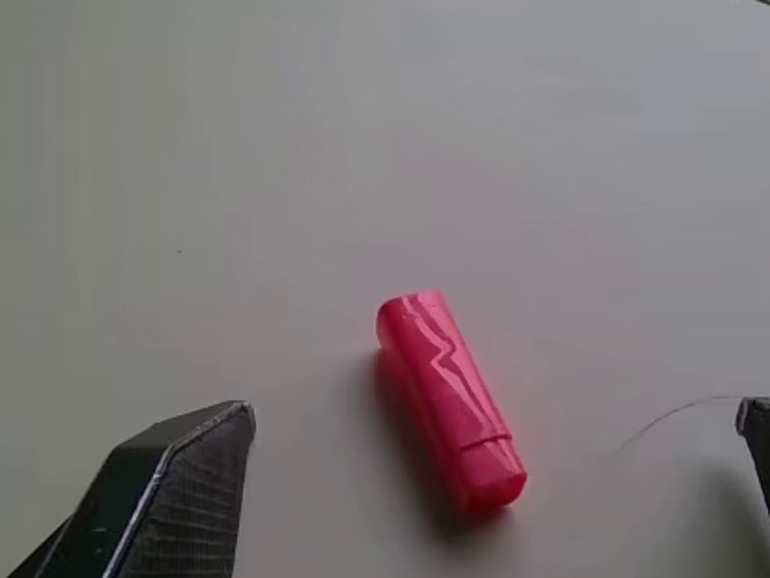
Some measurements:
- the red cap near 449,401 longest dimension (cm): 3.4
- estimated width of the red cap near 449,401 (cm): 1.1
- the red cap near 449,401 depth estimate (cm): 9.9
